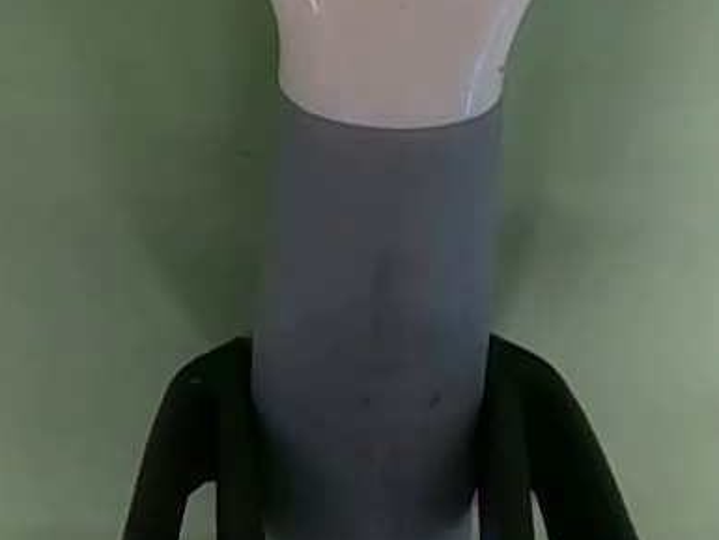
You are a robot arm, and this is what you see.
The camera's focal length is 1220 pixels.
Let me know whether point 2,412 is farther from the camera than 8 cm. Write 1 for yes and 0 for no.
1

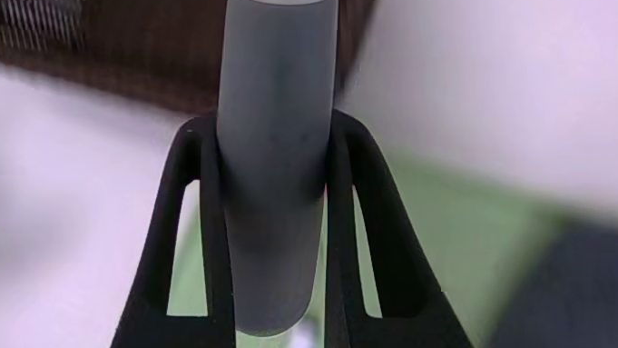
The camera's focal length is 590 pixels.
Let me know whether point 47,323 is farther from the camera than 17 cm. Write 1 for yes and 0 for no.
1

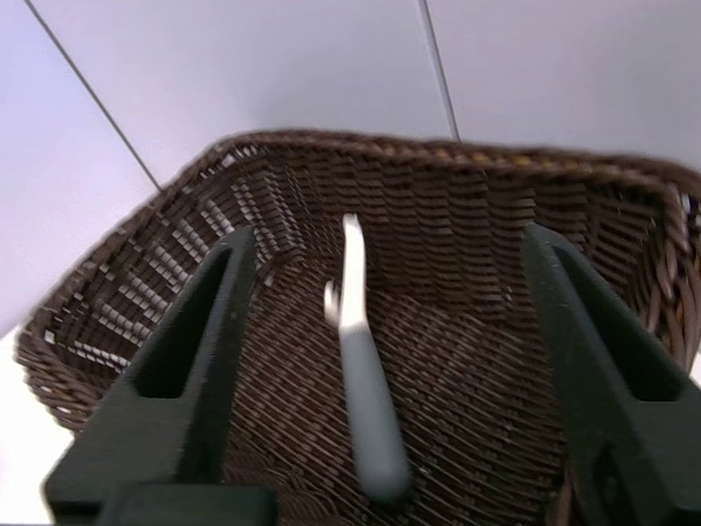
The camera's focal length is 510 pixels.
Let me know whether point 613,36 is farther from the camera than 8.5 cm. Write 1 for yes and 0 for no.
1

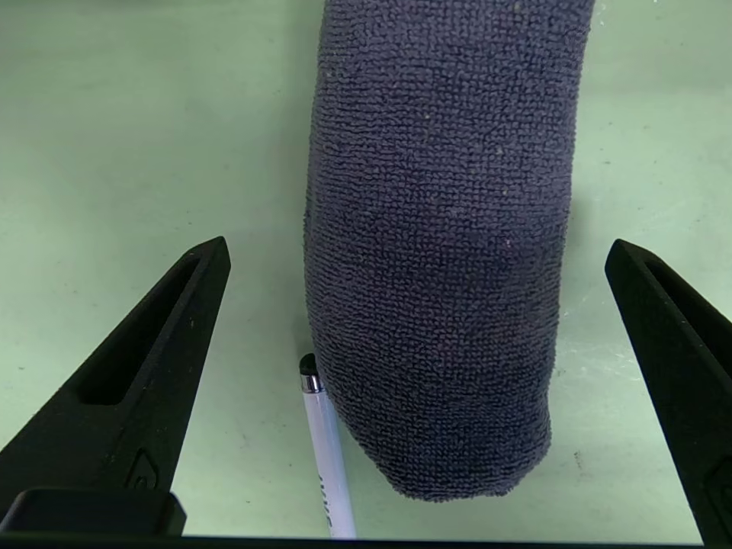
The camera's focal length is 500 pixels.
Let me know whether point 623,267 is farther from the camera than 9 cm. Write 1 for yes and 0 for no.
1

